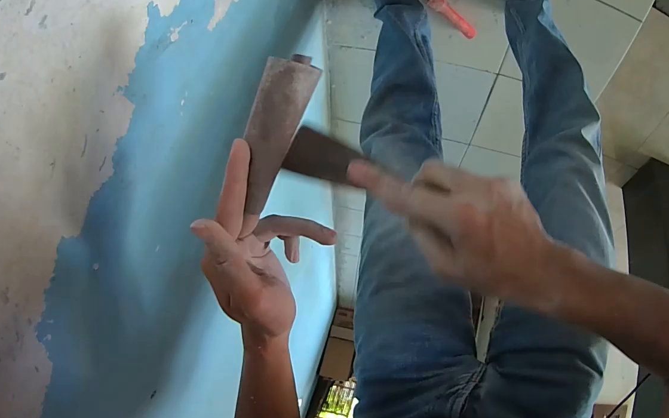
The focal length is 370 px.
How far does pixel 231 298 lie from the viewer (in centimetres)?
23.2

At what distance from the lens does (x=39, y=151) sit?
0.672 feet

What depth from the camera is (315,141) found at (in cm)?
26.0

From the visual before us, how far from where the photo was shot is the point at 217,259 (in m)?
0.212

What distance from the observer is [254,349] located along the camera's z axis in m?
0.273

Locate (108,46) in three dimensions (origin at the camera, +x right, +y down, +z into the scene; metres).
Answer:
(-0.189, -0.138, 0.246)

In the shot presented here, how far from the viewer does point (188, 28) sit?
0.345 meters

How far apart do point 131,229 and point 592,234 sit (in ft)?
1.782

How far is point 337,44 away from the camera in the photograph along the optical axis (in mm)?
909

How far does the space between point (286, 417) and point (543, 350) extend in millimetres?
292

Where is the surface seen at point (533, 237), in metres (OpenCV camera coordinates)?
(0.133, 0.019, 0.220)

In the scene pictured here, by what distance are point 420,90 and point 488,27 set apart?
350mm

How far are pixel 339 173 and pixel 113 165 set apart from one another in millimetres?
217

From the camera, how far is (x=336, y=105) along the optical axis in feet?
3.715

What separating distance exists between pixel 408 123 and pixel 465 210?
358mm

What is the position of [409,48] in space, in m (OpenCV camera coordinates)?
(0.136, -0.285, 0.604)

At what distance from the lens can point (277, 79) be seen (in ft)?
0.692

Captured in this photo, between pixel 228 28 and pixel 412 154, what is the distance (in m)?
0.306
